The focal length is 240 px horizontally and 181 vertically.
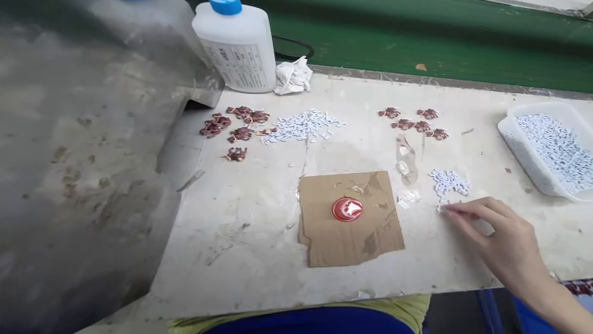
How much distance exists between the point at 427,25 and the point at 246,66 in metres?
0.466

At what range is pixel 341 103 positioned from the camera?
0.378 m

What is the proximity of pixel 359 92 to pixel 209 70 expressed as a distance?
0.732 feet

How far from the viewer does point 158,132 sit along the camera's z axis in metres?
0.252

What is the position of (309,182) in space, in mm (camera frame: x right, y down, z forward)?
(19, 26, 346)

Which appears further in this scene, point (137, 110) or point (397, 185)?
point (397, 185)

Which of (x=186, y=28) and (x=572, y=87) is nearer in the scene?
(x=186, y=28)

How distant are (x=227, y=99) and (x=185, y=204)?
0.636 feet

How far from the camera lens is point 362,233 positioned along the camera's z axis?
0.323 meters

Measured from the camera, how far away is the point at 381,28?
17.35 inches

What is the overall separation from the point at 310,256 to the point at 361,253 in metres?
0.062

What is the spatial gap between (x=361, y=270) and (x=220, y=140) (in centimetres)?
28.1

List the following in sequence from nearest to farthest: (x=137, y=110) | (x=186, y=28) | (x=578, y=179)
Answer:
(x=137, y=110) < (x=186, y=28) < (x=578, y=179)

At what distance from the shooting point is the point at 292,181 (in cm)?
34.7

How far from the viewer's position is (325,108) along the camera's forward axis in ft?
1.234

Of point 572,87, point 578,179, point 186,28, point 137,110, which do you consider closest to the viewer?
point 137,110

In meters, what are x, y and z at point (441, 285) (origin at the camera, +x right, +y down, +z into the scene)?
(0.180, 0.193, 0.306)

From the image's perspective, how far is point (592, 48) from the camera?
1.438 feet

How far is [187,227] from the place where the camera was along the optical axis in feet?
1.100

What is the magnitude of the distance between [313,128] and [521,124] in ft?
1.212

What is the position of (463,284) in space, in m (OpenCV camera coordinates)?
(0.211, 0.197, 0.307)

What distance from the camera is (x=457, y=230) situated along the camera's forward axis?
30.4 cm

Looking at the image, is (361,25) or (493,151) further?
(361,25)
